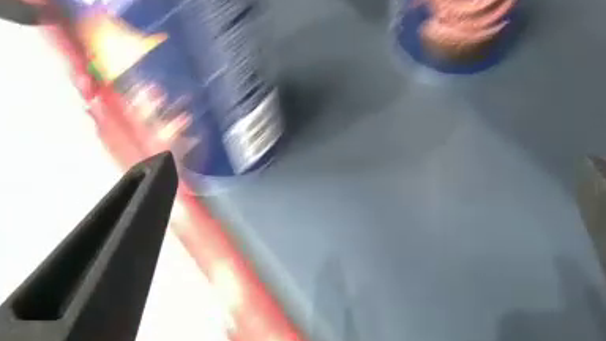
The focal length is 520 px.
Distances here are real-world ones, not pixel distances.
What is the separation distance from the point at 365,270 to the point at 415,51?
12.8 cm

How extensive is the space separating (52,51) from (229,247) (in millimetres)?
184

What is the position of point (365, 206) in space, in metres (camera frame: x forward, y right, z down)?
(0.246, 0.030, 0.017)

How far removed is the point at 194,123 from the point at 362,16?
15.9 centimetres

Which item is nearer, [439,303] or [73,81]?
[439,303]

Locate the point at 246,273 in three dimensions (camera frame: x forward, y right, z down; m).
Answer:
(0.232, -0.025, 0.046)

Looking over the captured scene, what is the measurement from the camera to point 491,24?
25.5cm

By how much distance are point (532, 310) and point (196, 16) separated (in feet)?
0.579

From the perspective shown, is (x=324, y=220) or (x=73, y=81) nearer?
(x=324, y=220)

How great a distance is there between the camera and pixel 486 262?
227 millimetres

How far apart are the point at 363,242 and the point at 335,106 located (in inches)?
3.18

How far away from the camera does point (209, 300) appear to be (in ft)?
0.782

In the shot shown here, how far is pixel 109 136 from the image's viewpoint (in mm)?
294

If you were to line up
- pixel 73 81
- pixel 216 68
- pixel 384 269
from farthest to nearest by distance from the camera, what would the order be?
pixel 73 81 > pixel 384 269 > pixel 216 68

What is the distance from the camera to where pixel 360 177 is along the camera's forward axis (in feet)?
0.834

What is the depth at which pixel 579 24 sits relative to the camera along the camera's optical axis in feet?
0.989

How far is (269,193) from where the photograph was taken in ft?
0.827

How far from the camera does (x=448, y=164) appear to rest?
25.5 centimetres

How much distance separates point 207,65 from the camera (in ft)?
0.567

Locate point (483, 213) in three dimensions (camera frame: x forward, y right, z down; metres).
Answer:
(0.240, 0.085, 0.021)

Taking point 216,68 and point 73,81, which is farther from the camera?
point 73,81

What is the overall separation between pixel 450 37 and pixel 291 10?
0.351 feet

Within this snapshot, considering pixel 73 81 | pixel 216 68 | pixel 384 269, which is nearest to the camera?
pixel 216 68
